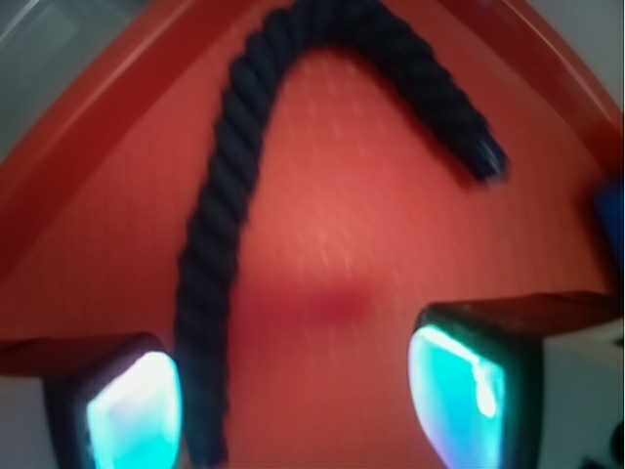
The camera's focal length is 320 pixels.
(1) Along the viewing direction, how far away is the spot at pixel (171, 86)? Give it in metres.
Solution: About 0.11 m from the camera.
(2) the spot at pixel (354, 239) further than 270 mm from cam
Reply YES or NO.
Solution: NO
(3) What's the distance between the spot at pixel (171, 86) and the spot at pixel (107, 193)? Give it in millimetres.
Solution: About 42 mm, straight-line.
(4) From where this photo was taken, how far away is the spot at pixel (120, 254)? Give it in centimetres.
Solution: Maybe 10 cm.
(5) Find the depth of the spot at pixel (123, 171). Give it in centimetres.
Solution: Estimated at 10 cm.
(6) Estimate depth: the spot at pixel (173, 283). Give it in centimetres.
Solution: Estimated at 10 cm.
